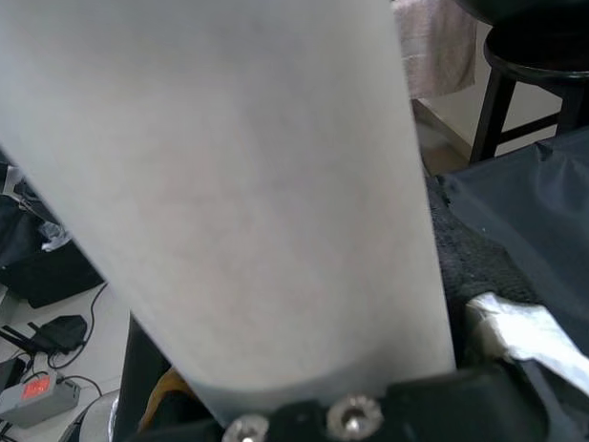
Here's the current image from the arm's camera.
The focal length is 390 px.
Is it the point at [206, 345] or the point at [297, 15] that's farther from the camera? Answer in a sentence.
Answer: That would be the point at [206, 345].
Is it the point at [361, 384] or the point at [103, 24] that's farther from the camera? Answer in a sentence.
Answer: That would be the point at [361, 384].
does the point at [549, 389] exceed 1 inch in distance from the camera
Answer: Yes
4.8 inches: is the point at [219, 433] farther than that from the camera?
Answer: No
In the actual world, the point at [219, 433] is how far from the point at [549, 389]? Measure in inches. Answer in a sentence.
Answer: I get 2 inches.
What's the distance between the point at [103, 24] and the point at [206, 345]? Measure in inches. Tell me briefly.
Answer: About 2 inches, straight-line.
